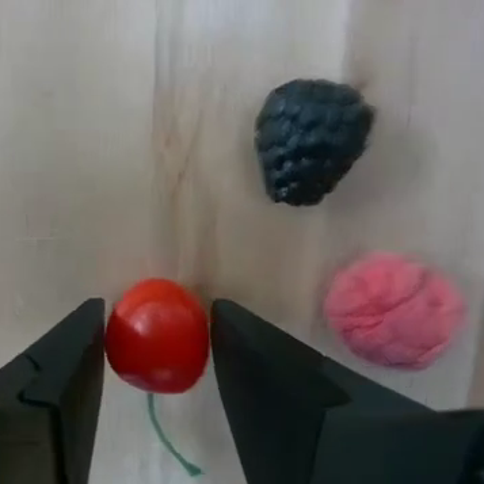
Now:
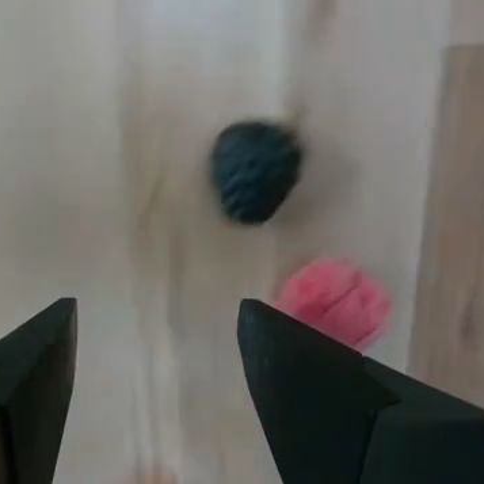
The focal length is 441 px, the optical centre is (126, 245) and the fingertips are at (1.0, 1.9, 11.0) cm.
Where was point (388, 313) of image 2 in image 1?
[462, 322]
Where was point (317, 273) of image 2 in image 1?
[376, 269]
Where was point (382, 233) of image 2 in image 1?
[455, 227]
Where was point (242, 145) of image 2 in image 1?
[299, 104]
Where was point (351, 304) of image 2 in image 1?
[417, 308]
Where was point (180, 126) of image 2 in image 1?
[225, 86]
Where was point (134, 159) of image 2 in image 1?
[166, 121]
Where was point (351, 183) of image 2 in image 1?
[423, 166]
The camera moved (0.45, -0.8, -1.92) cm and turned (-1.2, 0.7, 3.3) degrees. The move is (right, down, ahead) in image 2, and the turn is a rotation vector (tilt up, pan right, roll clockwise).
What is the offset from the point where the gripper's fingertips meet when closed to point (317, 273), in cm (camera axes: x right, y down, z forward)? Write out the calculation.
Match in image 1: (376, 269)
Lens distortion: small
Corrected for the turn = (376, 269) rotated by (1.2, -0.7, -3.3) degrees = (369, 245)
Parallax in x = 369 - 317 = 52 px
Pixels from centre = 369 - 126 = 243 px
Depth = (focal length × move right - pixels from centre × move ahead) / parallax = (441 × 0.45 - 243 × (-1.92)) / 52 = (198.45 - (-466.56)) / 52 = 665.01 / 52 = 12.8 cm
Right of the camera = (x - centre x) × depth / focal length = (317 - 126) × 12.8 / 441 = 5.5 cm
Down from the camera = (y - centre y) × depth / focal length = (273 - 245) × 12.8 / 441 = 0.8 cm
From the fingertips = (right, down, depth) - fingertips = (5.5, 0.8, 12.8) - (1.0, 1.9, 11.0) = (4.5, -1.1, 1.8) cm
Between the fingers? no
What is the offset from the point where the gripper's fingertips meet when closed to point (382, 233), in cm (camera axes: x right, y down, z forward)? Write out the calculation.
Match in image 1: (455, 227)
Lens distortion: small
Corrected for the turn = (455, 227) rotated by (1.2, -0.7, -3.3) degrees = (445, 199)
Parallax in x = 445 - 382 = 63 px
Pixels from centre = 445 - 126 = 319 px
Depth = (focal length × move right - pixels from centre × move ahead) / parallax = (441 × 0.45 - 319 × (-1.92)) / 63 = (198.45 - (-612.48)) / 63 = 810.93 / 63 = 12.9 cm
Right of the camera = (x - centre x) × depth / focal length = (382 - 126) × 12.9 / 441 = 7.5 cm
Down from the camera = (y - centre y) × depth / focal length = (233 - 245) × 12.9 / 441 = -0.4 cm
From the fingertips = (right, down, depth) - fingertips = (7.5, -0.4, 12.9) - (1.0, 1.9, 11.0) = (6.5, -2.3, 1.9) cm
Between the fingers? no
